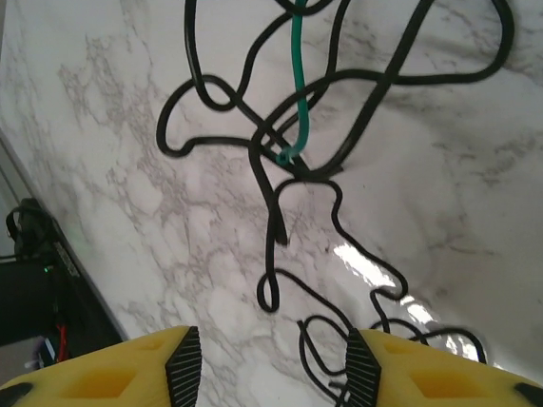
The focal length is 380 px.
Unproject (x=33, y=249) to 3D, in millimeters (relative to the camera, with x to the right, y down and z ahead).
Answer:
(-201, 39, 316)

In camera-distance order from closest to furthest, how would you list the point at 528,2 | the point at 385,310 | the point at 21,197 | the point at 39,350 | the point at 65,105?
the point at 528,2, the point at 385,310, the point at 65,105, the point at 39,350, the point at 21,197

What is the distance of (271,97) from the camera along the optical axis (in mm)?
156

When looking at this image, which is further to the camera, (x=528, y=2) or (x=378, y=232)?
(x=378, y=232)

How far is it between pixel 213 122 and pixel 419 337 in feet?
0.416

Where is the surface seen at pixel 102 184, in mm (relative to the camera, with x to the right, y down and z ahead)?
(-117, -14, 260)

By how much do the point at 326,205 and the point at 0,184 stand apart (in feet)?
1.435

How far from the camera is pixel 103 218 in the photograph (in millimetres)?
261

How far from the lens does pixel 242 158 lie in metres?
0.169

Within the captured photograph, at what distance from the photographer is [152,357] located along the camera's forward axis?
0.241 feet

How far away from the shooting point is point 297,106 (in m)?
0.145

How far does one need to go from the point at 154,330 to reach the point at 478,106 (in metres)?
0.203

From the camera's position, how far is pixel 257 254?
16.6cm

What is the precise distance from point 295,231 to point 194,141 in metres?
0.076

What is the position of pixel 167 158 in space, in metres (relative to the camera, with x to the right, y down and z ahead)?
(-0.057, -0.025, 0.207)

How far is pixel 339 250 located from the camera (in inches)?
5.45

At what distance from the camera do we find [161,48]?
0.676 feet

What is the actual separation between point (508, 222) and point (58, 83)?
1.077ft

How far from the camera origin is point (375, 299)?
12.9cm

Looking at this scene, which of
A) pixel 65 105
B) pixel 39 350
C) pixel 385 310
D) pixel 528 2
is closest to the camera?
pixel 528 2

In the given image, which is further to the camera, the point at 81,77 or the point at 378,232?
the point at 81,77

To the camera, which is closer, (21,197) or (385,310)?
(385,310)

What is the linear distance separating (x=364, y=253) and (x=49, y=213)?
30.0 cm
